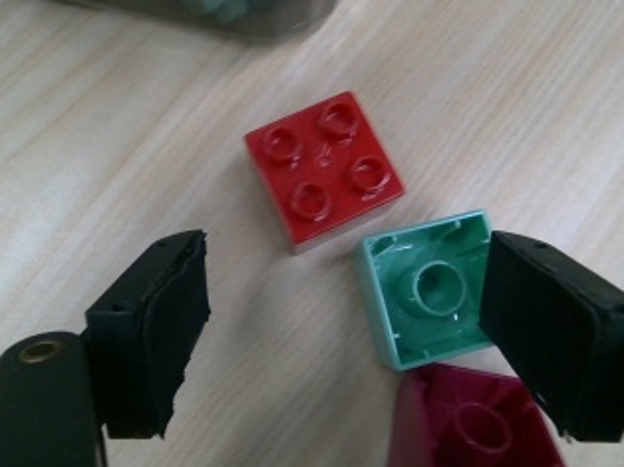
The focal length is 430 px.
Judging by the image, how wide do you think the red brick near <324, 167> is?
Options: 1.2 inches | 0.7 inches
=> 1.2 inches
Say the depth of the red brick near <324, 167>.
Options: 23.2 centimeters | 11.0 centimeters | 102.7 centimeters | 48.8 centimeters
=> 11.0 centimeters
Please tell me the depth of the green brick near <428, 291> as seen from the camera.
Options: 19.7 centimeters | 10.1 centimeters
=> 10.1 centimeters
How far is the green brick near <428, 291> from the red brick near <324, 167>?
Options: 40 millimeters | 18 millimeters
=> 40 millimeters
